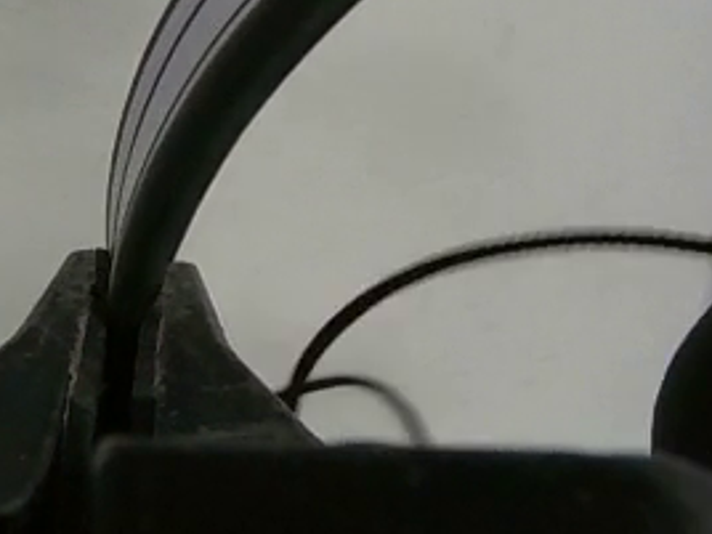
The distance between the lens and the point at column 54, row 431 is 85 mm.
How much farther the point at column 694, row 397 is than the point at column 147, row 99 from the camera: 75 mm.
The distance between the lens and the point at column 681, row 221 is 657 mm.
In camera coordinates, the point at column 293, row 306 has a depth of 441 mm.
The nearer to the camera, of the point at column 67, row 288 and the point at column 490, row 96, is the point at column 67, row 288.
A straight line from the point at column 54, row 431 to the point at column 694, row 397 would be 147 mm long.
